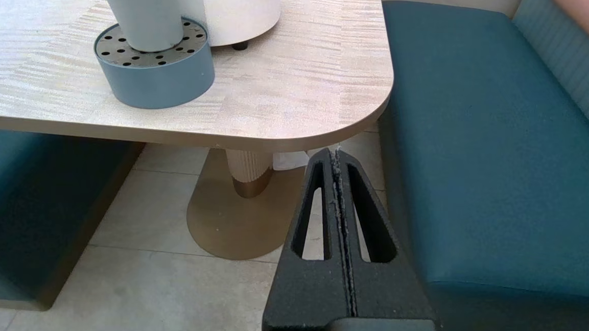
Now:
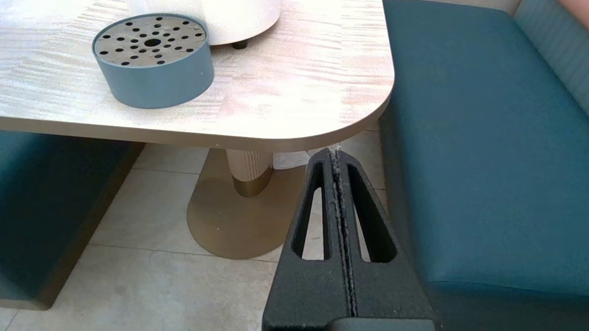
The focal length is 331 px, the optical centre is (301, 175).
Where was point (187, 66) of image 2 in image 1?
[188, 66]
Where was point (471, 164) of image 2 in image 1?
[470, 165]
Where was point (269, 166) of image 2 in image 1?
[269, 167]
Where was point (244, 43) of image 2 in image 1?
[245, 44]
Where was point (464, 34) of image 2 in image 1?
[463, 36]
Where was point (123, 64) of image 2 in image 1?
[124, 64]
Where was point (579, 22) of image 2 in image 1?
[577, 24]
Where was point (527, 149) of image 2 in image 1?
[526, 150]
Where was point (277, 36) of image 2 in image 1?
[277, 37]
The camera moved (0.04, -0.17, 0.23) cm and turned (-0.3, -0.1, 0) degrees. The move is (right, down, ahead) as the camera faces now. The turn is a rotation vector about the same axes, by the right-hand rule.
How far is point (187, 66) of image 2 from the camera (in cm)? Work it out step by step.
Same point in image 1: (188, 66)
Lens distortion: small
With the camera's turn undone = (188, 66) rotated by (0.3, 0.1, 0) degrees = (188, 64)
Disparity in y = 64 - 66 = -2 px, too small to triangulate
Estimated depth: about 34.3 cm
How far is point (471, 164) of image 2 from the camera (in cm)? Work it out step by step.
Same point in image 1: (470, 165)
Lens distortion: small
With the camera's turn undone = (470, 165) rotated by (0.3, 0.1, 0) degrees = (471, 163)
Disparity in y = 163 - 164 = -1 px, too small to triangulate
Estimated depth: about 73.6 cm
